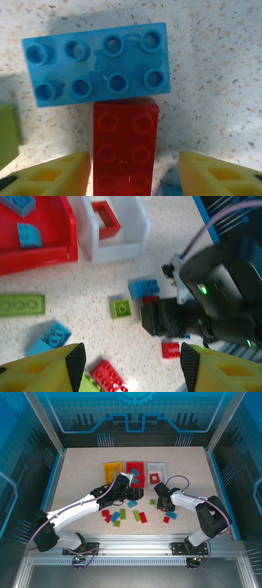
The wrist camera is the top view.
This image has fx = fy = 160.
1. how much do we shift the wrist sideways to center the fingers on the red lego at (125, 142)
Left: 0.2in
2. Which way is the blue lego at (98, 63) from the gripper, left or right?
Left
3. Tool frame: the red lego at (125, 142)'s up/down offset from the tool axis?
Up: 0.7in
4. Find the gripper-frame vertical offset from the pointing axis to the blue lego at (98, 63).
Up: 2.2in
